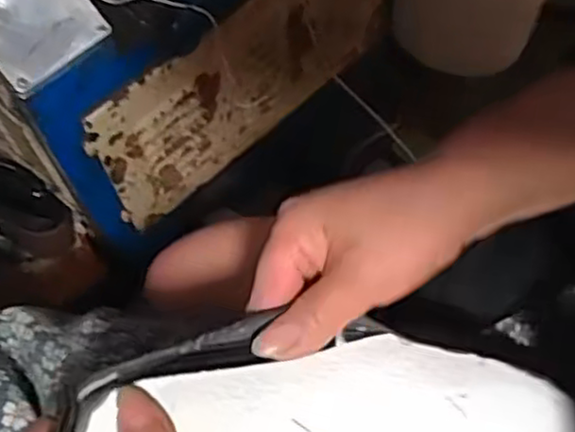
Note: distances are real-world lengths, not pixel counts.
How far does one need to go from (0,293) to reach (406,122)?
0.899m

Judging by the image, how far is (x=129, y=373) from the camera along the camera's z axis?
307 millimetres

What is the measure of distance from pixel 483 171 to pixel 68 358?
279 millimetres

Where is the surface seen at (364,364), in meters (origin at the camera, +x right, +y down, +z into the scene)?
(0.036, 0.069, 0.328)

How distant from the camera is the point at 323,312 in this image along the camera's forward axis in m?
0.311

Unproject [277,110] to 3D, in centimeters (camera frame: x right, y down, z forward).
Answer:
(-1.7, -17.4, 112.9)

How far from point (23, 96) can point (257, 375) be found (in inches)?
21.30

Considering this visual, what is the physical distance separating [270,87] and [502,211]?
77.4cm

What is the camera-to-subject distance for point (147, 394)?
0.304m

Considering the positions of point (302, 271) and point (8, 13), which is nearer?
point (302, 271)

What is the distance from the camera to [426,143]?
1.481m

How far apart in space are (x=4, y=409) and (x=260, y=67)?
69.8 centimetres

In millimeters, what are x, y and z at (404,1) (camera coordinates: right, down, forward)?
(224, -411, 1313)

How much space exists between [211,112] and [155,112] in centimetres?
11.8

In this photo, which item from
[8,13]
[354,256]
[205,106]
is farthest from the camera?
[205,106]

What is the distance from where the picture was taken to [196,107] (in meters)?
0.963

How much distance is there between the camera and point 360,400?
32.2 cm

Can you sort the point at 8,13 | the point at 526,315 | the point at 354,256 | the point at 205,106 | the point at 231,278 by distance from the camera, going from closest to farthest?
the point at 354,256 → the point at 526,315 → the point at 231,278 → the point at 8,13 → the point at 205,106

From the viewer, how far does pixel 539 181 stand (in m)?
0.330

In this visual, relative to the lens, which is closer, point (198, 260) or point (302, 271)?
point (302, 271)

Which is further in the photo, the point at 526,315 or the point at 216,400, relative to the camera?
the point at 526,315

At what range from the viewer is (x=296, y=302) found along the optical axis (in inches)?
12.64

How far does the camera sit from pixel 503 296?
0.417m
